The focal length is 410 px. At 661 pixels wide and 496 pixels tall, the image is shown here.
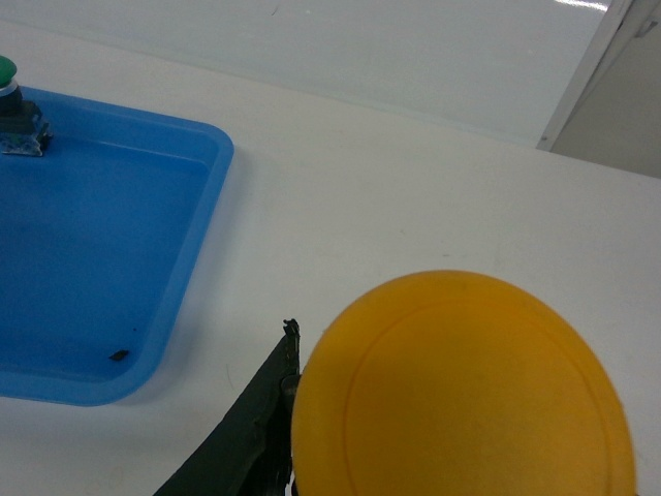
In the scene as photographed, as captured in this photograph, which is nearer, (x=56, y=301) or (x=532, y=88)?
(x=56, y=301)

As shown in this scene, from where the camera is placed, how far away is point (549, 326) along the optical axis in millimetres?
67

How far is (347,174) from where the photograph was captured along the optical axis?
0.422m

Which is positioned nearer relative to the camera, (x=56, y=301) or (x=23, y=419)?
(x=23, y=419)

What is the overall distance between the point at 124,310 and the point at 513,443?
290 mm

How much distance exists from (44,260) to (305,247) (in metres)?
0.196

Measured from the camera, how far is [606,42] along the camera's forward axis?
17.76 inches

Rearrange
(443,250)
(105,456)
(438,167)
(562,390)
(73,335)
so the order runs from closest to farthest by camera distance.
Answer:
(562,390)
(105,456)
(73,335)
(443,250)
(438,167)

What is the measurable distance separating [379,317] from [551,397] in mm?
30

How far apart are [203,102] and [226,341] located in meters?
0.280

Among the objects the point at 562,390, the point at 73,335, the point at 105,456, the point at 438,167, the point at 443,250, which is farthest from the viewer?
the point at 438,167

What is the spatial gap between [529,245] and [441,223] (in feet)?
0.302

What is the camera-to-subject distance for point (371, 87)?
50.1 centimetres

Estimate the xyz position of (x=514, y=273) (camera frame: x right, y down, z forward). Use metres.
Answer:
(0.168, 0.016, 0.387)

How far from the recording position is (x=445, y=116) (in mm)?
516

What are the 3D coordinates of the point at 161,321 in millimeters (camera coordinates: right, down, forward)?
(-111, 42, 264)

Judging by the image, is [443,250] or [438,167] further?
[438,167]

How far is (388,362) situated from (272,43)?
0.498 metres

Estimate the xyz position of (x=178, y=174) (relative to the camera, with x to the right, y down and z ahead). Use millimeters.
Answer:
(-143, -75, 377)

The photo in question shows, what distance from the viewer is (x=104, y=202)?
34.6 cm

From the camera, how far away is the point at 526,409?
0.065 m

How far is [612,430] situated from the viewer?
6.0cm

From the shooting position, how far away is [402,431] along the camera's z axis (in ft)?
0.214
